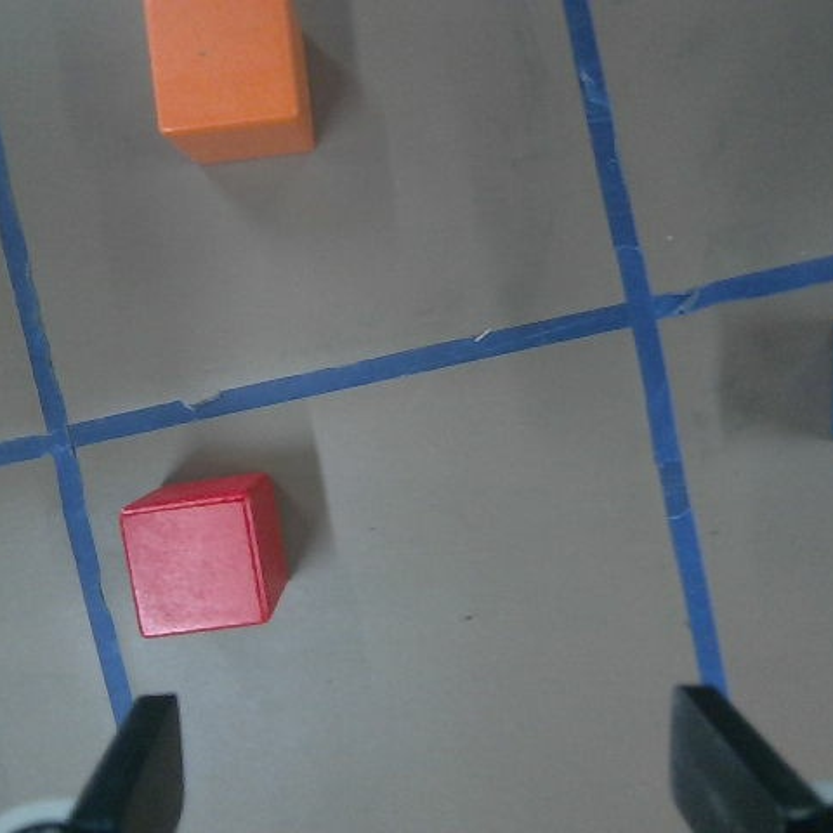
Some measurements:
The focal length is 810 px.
finger-to-red block located at (205, 550) gap (m)	0.145
required lateral move for the orange block located at (228, 61)	left
the orange block located at (228, 61) forward distance from tips along the approach axis (m)	0.133
